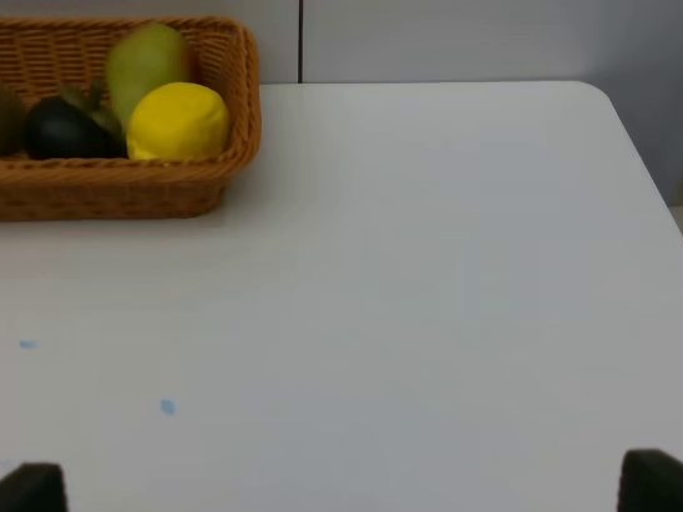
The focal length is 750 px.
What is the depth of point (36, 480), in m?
0.108
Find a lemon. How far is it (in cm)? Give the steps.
Position in the image: (180, 121)
Opposite edges: (130, 120), (229, 120)
Size in pixels = 229 - 130 = 99 px
Physical size: about 6.7 cm
Depth = focal length * physical size / size in pixels = 750 * 6.7 / 99 = 50.8 cm
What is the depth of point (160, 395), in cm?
43.9
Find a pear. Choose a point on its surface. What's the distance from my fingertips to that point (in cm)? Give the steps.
Where the fingertips would meet: at (349, 497), depth: about 12.0 cm
Pear: at (150, 59), depth: about 54.6 cm
Ahead = object depth - fingertip depth = 54.6 - 12.0 = 42.6 cm
Right of the fingertips: about -12.7 cm
Down from the fingertips: about -20.8 cm
Straight-line distance = sqrt(ahead^2 + right^2 + down^2) = sqrt(42.6^2 + (-12.7)^2 + (-20.8)^2) = 49.1 cm
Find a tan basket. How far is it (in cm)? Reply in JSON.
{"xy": [36, 55], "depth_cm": 60.9}
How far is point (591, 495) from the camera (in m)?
0.404
